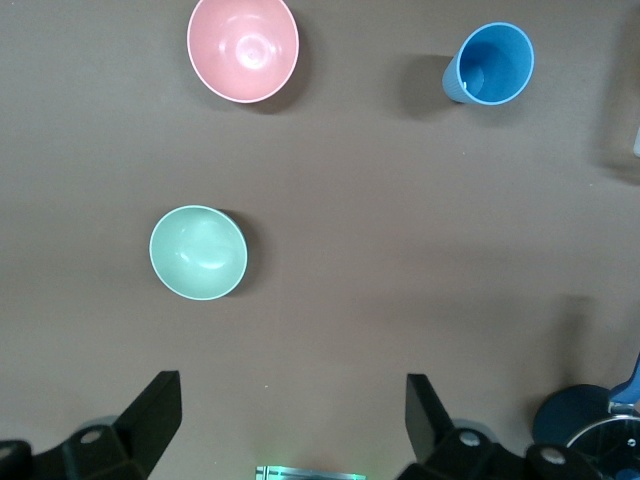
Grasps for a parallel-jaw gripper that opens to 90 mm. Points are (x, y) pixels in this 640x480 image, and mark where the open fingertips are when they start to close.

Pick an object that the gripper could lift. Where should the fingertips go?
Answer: [[471, 30], [500, 107]]

